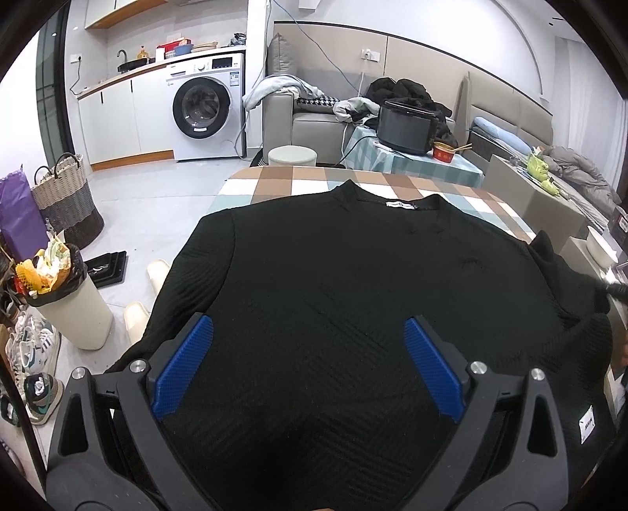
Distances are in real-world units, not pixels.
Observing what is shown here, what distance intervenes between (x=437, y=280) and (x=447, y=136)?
5.539ft

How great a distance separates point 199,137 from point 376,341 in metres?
2.064

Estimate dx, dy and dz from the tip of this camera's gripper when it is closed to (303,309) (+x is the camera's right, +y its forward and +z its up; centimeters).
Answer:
(-0.3, 14.8, -3.6)

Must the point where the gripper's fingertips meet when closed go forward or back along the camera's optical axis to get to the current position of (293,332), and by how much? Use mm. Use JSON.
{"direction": "forward", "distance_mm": 124}

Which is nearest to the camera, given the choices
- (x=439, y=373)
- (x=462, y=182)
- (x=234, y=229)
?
(x=439, y=373)

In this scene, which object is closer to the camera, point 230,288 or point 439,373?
point 439,373

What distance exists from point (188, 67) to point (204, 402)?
224.1 centimetres

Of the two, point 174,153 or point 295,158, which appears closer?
point 295,158

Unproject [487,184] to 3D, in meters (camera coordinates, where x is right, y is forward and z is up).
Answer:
(1.092, 1.127, 0.385)

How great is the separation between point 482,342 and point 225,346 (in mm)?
322

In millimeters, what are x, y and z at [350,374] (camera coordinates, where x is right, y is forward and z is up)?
(45, 219, -126)

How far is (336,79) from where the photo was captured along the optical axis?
2.106m

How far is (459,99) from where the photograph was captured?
2296 mm

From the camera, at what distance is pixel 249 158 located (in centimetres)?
199.0

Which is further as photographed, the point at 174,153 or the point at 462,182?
the point at 174,153

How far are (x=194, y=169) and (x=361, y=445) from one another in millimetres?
2124

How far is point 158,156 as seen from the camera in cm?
196.7

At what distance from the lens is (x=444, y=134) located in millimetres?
1451

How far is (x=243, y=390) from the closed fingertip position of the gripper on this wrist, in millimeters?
131

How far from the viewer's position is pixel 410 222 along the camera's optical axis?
457 mm

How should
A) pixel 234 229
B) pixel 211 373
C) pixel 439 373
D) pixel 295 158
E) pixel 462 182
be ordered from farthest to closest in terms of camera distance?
pixel 295 158, pixel 462 182, pixel 234 229, pixel 211 373, pixel 439 373

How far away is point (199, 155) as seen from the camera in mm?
1917

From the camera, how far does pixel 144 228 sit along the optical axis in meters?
1.214

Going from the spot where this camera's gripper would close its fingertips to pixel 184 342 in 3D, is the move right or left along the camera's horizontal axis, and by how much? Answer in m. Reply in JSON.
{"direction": "left", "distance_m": 0.050}

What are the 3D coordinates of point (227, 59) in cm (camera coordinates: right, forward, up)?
(-63.3, 143.4, 151.5)

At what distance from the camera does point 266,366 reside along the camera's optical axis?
21.9cm

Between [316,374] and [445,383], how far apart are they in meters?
0.173
